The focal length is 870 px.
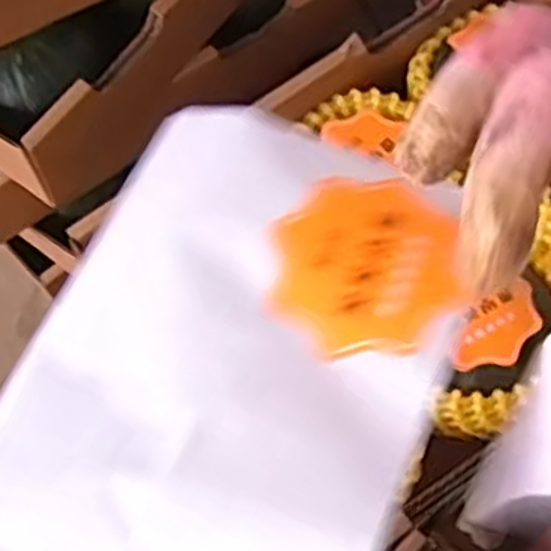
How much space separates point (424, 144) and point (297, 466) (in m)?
0.098

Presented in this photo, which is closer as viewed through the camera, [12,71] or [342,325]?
[342,325]

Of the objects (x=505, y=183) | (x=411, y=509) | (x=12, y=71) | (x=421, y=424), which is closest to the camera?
(x=505, y=183)

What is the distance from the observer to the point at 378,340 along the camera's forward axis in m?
0.257

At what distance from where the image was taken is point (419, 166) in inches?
8.57

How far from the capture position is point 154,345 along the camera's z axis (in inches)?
10.45

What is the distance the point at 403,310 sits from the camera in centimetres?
25.9

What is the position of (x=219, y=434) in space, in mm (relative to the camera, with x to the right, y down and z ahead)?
(-17, 47, 254)

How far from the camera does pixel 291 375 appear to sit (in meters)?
0.258

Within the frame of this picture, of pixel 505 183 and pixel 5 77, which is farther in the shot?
pixel 5 77

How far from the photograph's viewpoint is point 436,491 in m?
0.411

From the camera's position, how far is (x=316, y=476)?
25.1 cm

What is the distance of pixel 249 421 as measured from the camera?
255 millimetres

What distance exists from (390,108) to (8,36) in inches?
8.19

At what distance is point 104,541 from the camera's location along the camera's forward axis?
0.248 m

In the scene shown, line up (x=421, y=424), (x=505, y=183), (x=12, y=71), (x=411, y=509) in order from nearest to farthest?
(x=505, y=183) → (x=421, y=424) → (x=411, y=509) → (x=12, y=71)

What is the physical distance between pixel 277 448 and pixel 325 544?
31mm

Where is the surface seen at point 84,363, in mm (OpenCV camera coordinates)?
(-59, 27, 267)

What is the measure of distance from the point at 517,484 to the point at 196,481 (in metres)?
0.097

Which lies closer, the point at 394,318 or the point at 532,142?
the point at 532,142

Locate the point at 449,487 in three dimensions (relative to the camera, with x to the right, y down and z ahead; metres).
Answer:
(0.084, 0.102, 0.414)

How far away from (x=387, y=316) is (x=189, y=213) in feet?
0.234

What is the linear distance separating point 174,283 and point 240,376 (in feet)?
0.121
